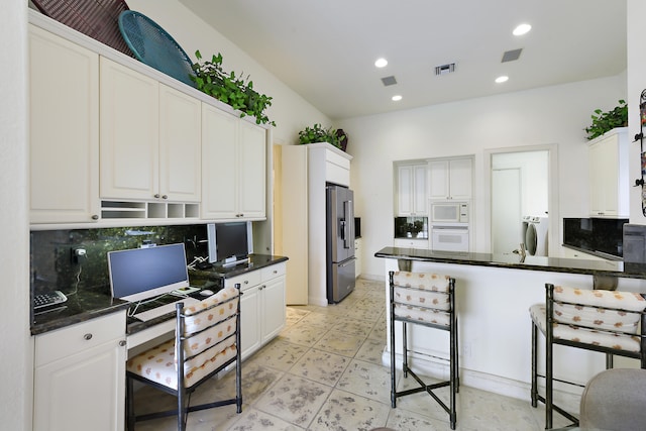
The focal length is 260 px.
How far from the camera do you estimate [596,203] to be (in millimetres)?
3748

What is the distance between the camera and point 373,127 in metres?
5.39

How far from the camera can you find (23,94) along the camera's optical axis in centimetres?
102

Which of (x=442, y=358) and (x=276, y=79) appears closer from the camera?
(x=442, y=358)

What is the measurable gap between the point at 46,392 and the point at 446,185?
530 cm

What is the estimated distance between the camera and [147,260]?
1937mm

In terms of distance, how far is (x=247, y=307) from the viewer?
96.2 inches

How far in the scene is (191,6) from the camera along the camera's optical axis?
253cm

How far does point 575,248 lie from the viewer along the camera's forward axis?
3.81 metres

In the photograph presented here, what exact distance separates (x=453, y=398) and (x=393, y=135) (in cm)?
453

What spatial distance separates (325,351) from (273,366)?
1.81ft

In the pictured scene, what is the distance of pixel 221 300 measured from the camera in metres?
1.67

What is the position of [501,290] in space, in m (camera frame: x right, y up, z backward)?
(1.39, -0.58, -2.04)

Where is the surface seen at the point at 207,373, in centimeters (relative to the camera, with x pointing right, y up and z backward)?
(-72, -99, -163)

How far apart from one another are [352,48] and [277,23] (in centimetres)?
95

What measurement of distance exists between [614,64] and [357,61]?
136 inches

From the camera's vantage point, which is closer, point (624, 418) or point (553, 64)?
point (624, 418)

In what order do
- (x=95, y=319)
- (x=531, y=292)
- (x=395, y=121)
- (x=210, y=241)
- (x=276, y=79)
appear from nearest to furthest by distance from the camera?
(x=95, y=319)
(x=531, y=292)
(x=210, y=241)
(x=276, y=79)
(x=395, y=121)

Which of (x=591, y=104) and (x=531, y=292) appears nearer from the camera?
(x=531, y=292)

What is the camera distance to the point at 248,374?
230 cm

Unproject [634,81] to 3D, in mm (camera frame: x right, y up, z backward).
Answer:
(2325, 1002, -1950)

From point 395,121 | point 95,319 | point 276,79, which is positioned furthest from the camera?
point 395,121

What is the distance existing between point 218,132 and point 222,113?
7.8 inches
